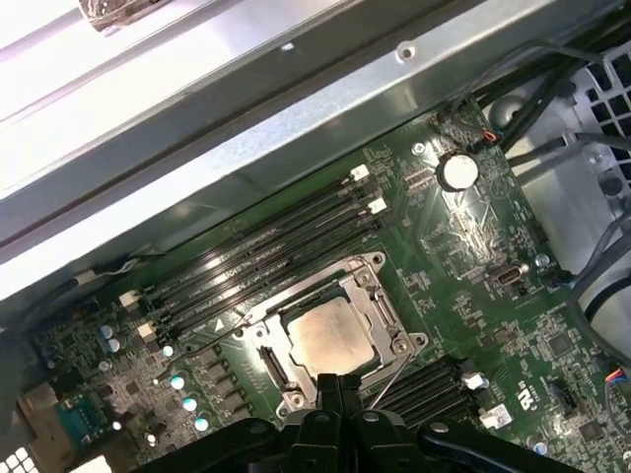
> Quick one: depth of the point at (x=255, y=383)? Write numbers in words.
Nine inches
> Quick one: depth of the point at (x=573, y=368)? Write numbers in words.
Nine inches
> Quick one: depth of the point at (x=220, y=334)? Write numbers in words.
Nine inches
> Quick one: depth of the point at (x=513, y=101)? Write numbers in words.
Ten inches
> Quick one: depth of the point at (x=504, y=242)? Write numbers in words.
Nine inches
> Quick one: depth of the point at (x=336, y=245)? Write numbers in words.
Nine inches
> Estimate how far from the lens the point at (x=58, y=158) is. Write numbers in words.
Ten inches
